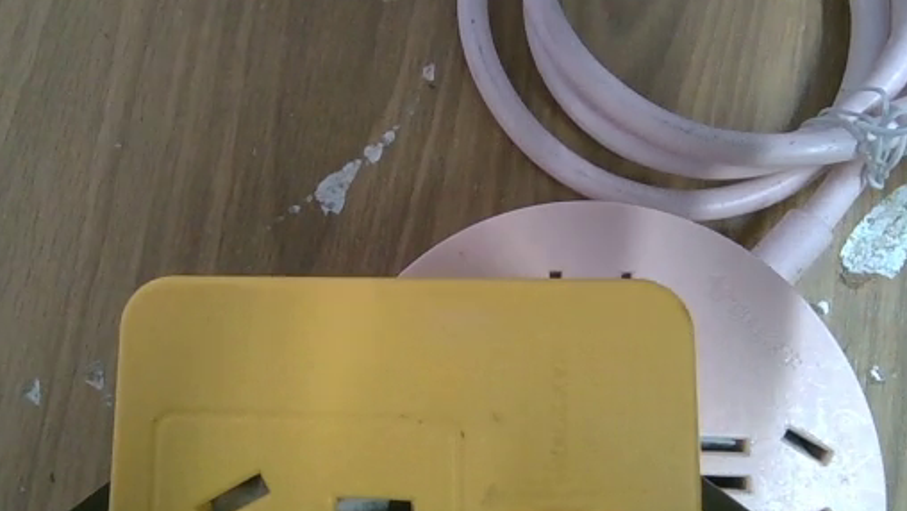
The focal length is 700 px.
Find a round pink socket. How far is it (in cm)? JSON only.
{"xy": [766, 335], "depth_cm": 12.6}
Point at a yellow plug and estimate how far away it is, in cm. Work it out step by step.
Position in the image: (411, 460)
Opposite edges: (111, 475), (698, 475)
Size in pixels = 698 − 111 = 587 px
Actual size ≈ 5.9 cm
Depth = focal length × actual size / size in pixels = 700 × 5.9 / 587 = 7.0 cm
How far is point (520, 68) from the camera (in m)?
0.17
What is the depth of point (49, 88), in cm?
17.0
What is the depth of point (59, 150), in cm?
16.7
